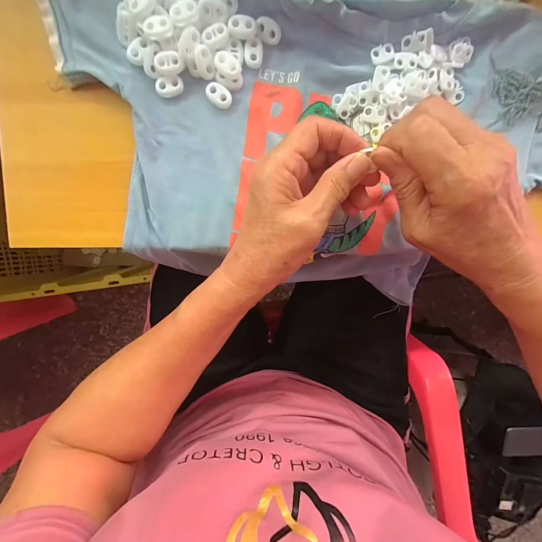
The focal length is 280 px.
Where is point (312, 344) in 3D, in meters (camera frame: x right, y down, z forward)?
(0.061, 0.105, 0.404)

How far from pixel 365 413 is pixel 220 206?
0.30 metres

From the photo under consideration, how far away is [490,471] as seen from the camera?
1.589 ft

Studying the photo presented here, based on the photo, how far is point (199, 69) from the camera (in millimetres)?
228

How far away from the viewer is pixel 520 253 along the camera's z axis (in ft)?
0.58

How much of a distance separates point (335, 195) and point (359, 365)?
275mm

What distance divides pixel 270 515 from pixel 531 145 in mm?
356

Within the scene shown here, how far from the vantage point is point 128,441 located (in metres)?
0.24

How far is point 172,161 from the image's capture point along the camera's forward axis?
0.792 feet

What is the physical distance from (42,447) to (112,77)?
0.970ft

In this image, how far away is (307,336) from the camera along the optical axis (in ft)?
1.33

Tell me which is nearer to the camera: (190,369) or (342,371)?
(190,369)

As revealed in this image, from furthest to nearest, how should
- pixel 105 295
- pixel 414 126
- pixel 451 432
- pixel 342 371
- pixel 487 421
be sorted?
1. pixel 105 295
2. pixel 487 421
3. pixel 342 371
4. pixel 451 432
5. pixel 414 126

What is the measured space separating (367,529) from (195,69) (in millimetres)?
353

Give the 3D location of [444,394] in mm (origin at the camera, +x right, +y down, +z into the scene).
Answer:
(195, 139, 314)

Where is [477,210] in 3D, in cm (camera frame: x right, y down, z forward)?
(11.8, -3.5, 16.0)

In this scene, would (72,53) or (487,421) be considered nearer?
(72,53)

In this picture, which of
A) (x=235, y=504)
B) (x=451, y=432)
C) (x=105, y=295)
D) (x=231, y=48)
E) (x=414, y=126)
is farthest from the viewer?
(x=105, y=295)

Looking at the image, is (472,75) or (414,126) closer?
(414,126)

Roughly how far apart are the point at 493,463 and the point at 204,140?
2.214ft

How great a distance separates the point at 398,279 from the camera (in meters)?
0.33

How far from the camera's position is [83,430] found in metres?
0.22

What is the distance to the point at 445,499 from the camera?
1.030 ft
